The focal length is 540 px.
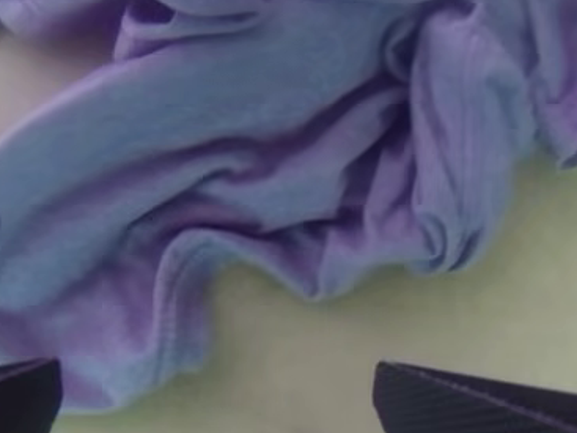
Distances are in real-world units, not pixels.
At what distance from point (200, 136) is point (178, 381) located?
0.315 ft

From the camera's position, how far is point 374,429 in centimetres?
20.9

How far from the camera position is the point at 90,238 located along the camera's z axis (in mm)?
189

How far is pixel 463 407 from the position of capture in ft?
0.261

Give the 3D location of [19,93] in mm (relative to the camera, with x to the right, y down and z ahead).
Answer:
(-122, -58, 224)

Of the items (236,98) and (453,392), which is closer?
(453,392)

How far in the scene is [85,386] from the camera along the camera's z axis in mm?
185

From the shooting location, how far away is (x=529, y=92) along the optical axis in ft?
0.666

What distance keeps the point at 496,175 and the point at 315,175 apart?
2.74 inches

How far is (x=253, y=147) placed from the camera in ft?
0.661

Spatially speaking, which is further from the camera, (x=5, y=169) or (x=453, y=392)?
(x=5, y=169)

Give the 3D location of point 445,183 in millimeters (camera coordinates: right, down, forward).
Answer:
(58, -12, 193)

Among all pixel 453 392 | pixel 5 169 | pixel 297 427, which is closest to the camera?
pixel 453 392

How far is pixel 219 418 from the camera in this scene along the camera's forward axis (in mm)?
203

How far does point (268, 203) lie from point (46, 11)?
132 millimetres

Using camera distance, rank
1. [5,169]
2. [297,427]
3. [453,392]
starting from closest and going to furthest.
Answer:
[453,392] < [5,169] < [297,427]

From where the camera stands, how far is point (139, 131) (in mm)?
186

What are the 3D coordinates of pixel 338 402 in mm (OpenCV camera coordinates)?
(22, 74, 210)

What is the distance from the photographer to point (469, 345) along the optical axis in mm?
221

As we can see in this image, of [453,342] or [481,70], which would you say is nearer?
[481,70]

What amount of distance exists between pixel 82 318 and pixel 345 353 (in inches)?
4.11

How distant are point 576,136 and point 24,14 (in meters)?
0.250

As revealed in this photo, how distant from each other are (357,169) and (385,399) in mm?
117
